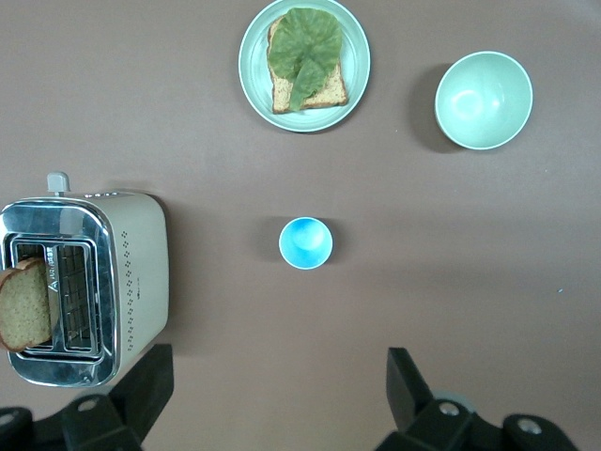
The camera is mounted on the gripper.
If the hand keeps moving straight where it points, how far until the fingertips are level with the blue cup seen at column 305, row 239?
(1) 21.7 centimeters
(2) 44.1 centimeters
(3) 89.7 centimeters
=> (2)
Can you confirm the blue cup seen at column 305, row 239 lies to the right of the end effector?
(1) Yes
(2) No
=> (1)
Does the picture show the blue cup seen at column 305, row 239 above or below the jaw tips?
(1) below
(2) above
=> (2)
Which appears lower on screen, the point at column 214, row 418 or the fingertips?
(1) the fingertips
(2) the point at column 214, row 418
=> (2)
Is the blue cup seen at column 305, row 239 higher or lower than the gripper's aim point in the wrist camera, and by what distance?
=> up by 0.8 centimeters
